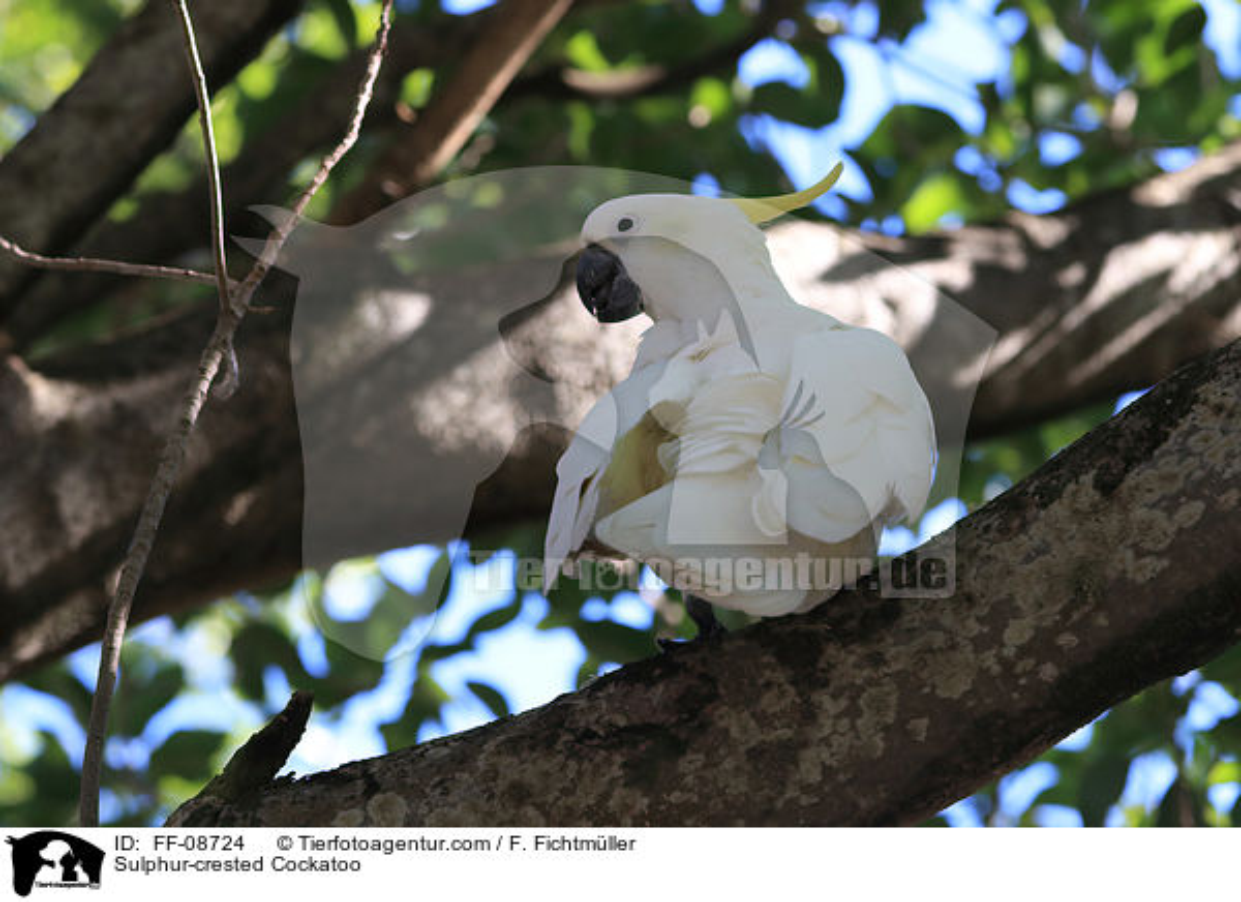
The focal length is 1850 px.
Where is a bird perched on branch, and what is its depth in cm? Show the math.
Location: (735, 418)
Opposite edges: (652, 195), (805, 609)
Span in pixels = sqrt((805 - 652)^2 + (609 - 195)^2) = 441 px
True span ≈ 28.0 cm
Distance from the camera = focal length * true span / span in pixels = 1850 * 28.0 / 441 = 117.5 cm
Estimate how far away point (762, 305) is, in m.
1.213
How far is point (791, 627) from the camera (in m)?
1.228
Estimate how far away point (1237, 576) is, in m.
1.157
